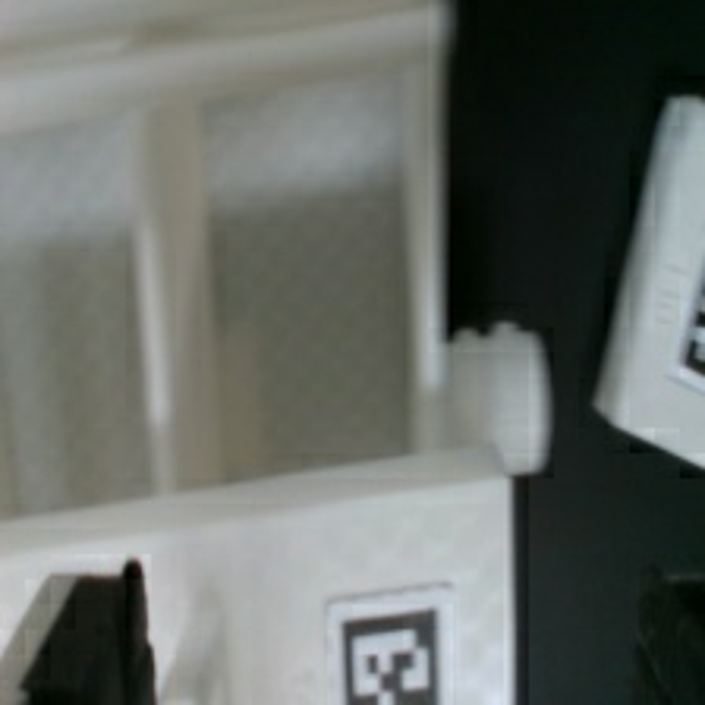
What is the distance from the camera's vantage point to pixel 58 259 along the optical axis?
146mm

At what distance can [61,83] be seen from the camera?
14.1cm

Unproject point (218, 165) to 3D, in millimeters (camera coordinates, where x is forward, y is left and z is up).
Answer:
(144, 40, 30)

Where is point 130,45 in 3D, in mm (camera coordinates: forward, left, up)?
(140, 63, 47)

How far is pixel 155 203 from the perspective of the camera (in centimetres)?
14.5

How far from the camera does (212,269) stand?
0.15m

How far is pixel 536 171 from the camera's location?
0.15m

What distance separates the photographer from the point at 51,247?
146mm

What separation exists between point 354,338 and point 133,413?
6.8 centimetres

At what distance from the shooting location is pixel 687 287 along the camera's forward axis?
5.80 inches

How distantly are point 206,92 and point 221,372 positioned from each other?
46 mm

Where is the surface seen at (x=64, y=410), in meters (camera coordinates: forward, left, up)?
(0.151, 0.089, -0.011)

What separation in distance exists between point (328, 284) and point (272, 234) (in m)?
0.02

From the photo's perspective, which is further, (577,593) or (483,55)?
(577,593)

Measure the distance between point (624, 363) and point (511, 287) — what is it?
1.47 inches

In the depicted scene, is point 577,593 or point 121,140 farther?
point 577,593

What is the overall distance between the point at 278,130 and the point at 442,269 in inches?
2.09

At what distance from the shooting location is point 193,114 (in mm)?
142

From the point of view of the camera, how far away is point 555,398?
0.15 m

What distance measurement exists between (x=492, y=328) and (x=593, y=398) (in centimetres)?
3.4
